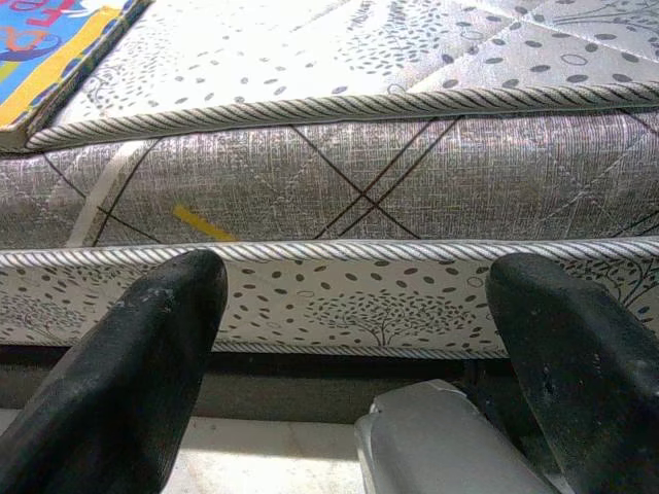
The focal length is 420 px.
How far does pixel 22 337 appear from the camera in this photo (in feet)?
1.170

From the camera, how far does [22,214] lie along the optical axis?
0.233m

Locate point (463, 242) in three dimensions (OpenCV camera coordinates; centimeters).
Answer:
(6.3, -0.3, 20.2)

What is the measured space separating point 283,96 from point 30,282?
0.210 metres

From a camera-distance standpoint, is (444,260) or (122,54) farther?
(122,54)

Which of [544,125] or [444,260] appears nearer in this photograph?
[544,125]

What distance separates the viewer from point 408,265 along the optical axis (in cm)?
21.5

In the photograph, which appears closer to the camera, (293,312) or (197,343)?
(197,343)

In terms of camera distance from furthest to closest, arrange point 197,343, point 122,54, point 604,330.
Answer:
point 122,54
point 197,343
point 604,330

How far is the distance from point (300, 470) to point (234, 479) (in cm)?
7.9

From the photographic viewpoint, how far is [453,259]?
207 millimetres

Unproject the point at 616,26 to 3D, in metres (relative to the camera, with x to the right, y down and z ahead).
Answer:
(0.132, -0.104, 0.195)

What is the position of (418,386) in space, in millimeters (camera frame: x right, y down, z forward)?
(52, 84, 253)

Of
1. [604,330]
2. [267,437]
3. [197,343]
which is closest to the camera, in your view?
[604,330]

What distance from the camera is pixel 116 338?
61 mm

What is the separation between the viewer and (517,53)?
194 mm

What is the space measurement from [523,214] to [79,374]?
18.3 centimetres

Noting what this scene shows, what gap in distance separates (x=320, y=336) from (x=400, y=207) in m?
0.142

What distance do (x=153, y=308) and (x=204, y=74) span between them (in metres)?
0.193

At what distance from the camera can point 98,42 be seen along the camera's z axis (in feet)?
0.865

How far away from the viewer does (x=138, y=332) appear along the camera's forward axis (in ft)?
0.203

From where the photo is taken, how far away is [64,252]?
0.796ft

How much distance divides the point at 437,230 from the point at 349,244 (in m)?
0.043
